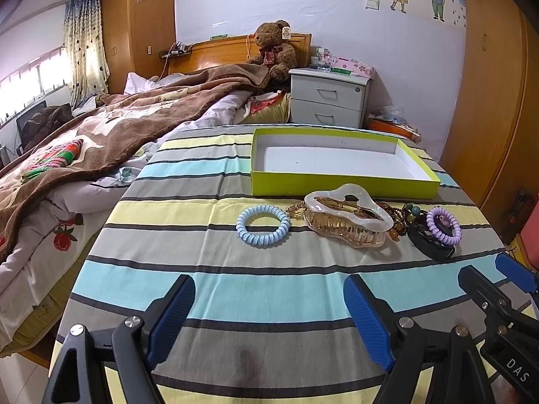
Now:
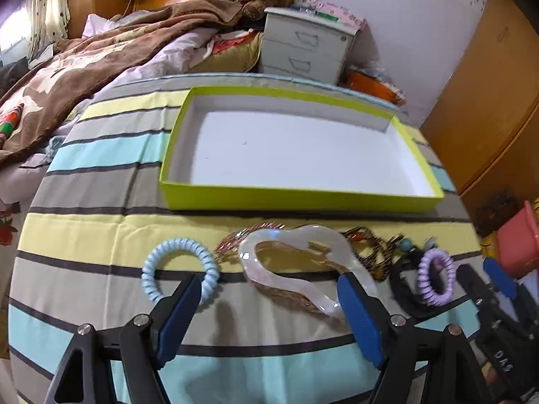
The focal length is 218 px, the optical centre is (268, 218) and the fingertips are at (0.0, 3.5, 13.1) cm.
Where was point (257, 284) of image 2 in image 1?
[316, 230]
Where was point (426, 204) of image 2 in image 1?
[428, 188]
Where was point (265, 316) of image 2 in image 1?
[324, 249]
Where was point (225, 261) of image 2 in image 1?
[294, 218]
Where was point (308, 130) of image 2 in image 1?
[339, 155]
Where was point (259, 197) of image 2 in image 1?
[313, 182]
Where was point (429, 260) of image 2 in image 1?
[434, 214]
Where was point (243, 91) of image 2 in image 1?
[291, 132]
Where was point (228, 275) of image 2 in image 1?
[295, 228]
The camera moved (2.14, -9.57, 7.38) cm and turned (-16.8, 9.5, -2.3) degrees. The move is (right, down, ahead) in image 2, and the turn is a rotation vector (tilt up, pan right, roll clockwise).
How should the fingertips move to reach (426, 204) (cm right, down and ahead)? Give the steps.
Match in image 1: (428, 188)
Lens distortion: large, but it mostly cancels out here
With the camera's turn undone = (428, 188) rotated by (16.8, -9.5, 2.3) degrees = (390, 131)
Shift in y = 131 − 204 = -73 px
Pixels from centre = 131 − 218 = -87 px
Depth = (focal length × move down − pixels from centre × move ahead) ÷ shift = (218 × (-9.57) − (-87) × 7.38) ÷ (-73) = (-2086.26 − (-642.06)) ÷ (-73) = -1444.2 ÷ (-73) = 19.8 cm
Right of the camera ≈ 17.8 cm
Down from the camera ≈ -1.6 cm
Offset = (right, down, depth) − fingertips = (17.8, -1.6, 19.8) − (0.0, 3.5, 13.1) = (17.8, -5.1, 6.7) cm
Between the fingers? no
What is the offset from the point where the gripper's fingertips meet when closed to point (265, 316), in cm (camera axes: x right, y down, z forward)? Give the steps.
Match in image 1: (324, 249)
Lens distortion: small
With the camera's turn undone = (324, 249) rotated by (16.8, -9.5, 2.3) degrees = (287, 186)
Shift in y = 186 − 316 = -130 px
Pixels from centre = 186 − 218 = -32 px
Depth = (focal length × move down − pixels from centre × move ahead) ÷ shift = (218 × (-9.57) − (-32) × 7.38) ÷ (-130) = (-2086.26 − (-236.16)) ÷ (-130) = -1850.1 ÷ (-130) = 14.2 cm
Right of the camera ≈ -0.2 cm
Down from the camera ≈ 6.9 cm
Offset = (right, down, depth) − fingertips = (-0.2, 6.9, 14.2) − (0.0, 3.5, 13.1) = (-0.2, 3.4, 1.1) cm
Between the fingers? no
